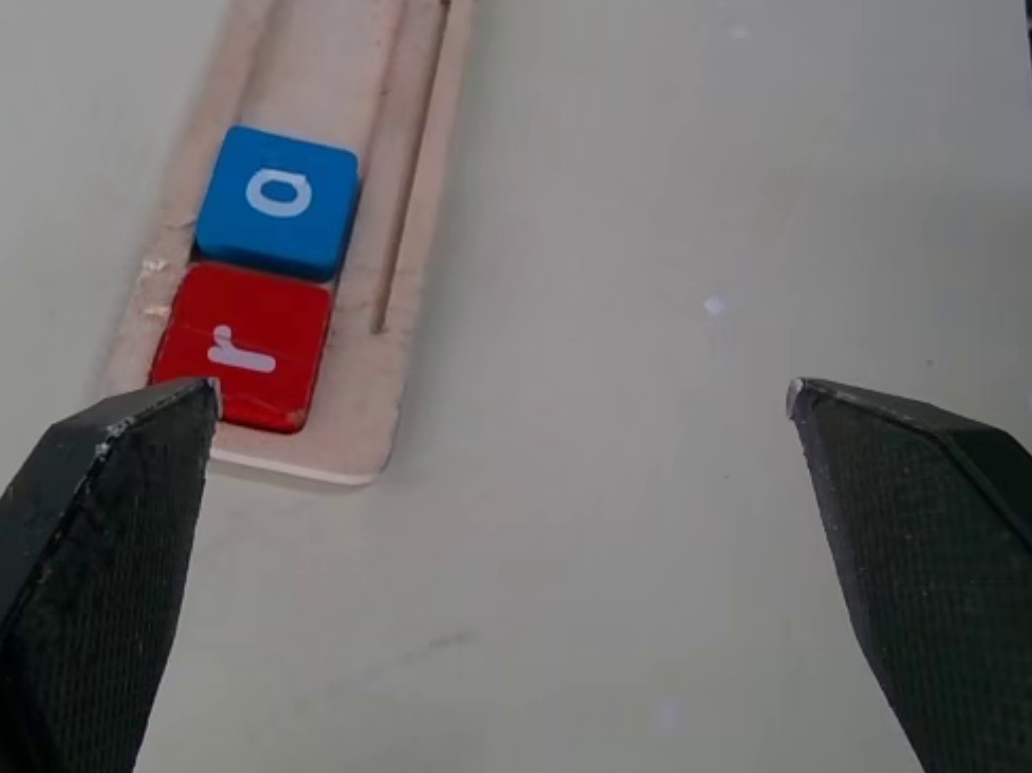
Input: Give me the width of the blue block located at (276, 214), please. No need to be exact.
Output: 3 centimeters.
Input: Say which is nearer to the lens: the blue block located at (276, 214) or the wooden tray located at (342, 47).
Output: The blue block.
Input: what is distance between the wooden tray located at (342, 47) and the blue block located at (276, 214)
No need to be exact.
Output: 6 centimeters.
